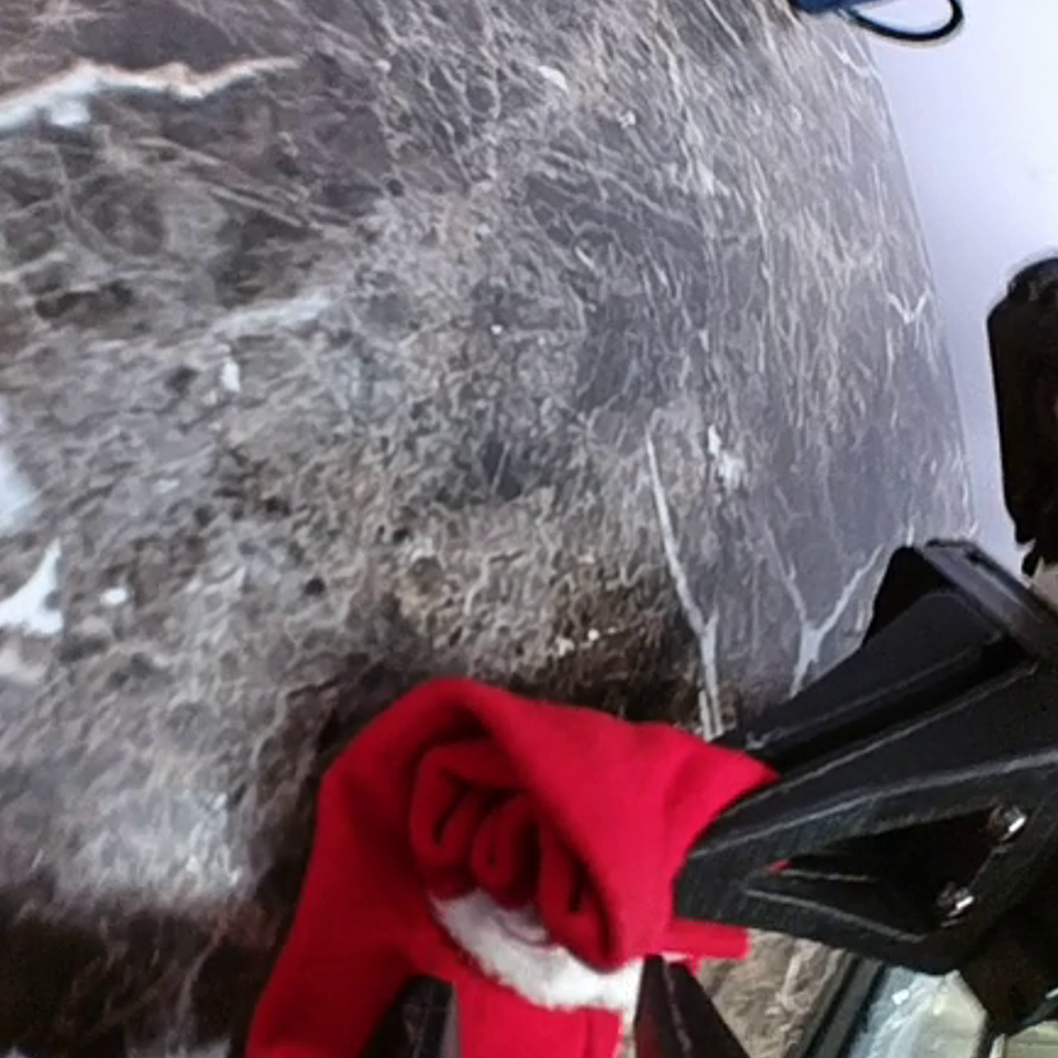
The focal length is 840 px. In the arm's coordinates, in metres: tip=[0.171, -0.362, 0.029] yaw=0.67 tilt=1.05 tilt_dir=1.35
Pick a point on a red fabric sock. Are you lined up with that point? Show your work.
Red fabric sock: at (482, 800)
Spot straight below the gripper: (475, 977)
Offset right in the image ≈ -0.001 m
Offset up in the image ≈ 0.023 m
Image right, in the arm's axes = (cos(yaw), sin(yaw)) = (cos(0.67), sin(0.67)) = (0.784, 0.621)
Image up, in the arm's axes = (-sin(yaw), cos(yaw)) = (-0.621, 0.784)
Move = offset right * image right + offset up * image up = -0.001 * (0.784, 0.621) + 0.023 * (-0.621, 0.784) = (-0.015, 0.017) m
New position = tip + move = (0.171, -0.362) + (-0.015, 0.017) = (0.156, -0.345) m
Distance to move = sqrt((-0.015)^2 + 0.017^2) = 0.023 m
Lined up (within 0.02 m)? 0.023 >= 0.02, so no
